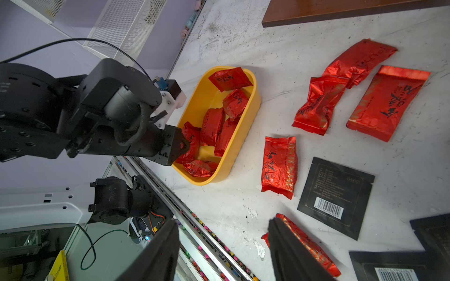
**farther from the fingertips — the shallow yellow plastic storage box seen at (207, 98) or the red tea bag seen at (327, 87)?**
The shallow yellow plastic storage box.

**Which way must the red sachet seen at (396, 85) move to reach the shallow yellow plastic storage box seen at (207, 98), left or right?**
Left.

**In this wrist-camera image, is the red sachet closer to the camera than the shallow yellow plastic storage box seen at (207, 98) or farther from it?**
Closer.

